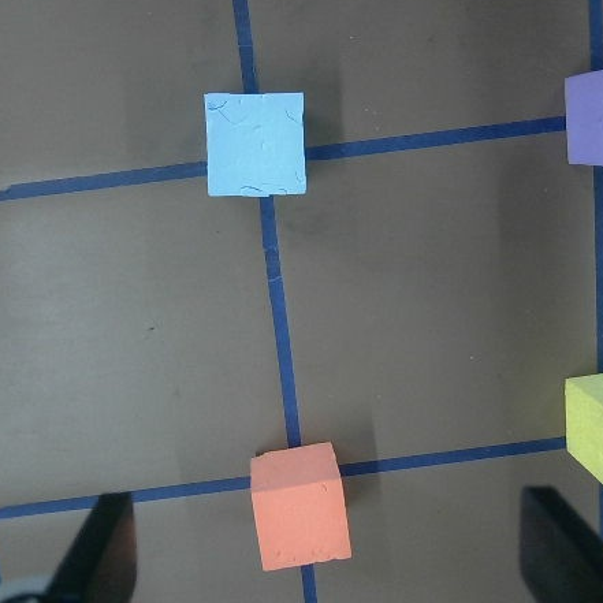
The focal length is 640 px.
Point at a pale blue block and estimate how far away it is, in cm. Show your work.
Location: (253, 130)
Endpoints: (253, 94), (257, 196)
Apparent size = sqrt((257 - 253)**2 + (196 - 94)**2) = 102 px
Actual size ~ 5.9 cm
Distance from the camera = focal length * actual size / apparent size = 640 * 5.9 / 102 = 37.0 cm
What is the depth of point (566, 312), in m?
0.465
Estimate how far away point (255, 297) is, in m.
0.458
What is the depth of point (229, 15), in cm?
42.2
